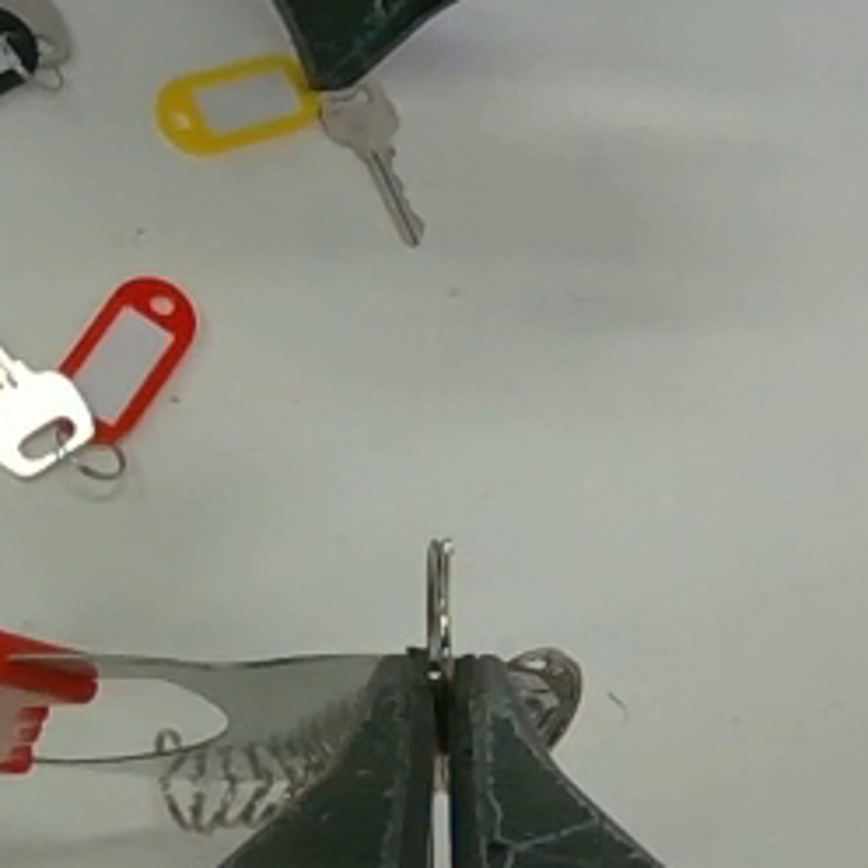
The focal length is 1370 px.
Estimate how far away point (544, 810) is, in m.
0.099
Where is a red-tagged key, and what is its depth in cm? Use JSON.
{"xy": [134, 344], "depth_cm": 33.3}
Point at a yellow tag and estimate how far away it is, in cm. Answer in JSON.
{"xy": [267, 85], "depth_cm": 37.5}
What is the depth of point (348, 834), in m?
0.094
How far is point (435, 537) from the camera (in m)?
0.362
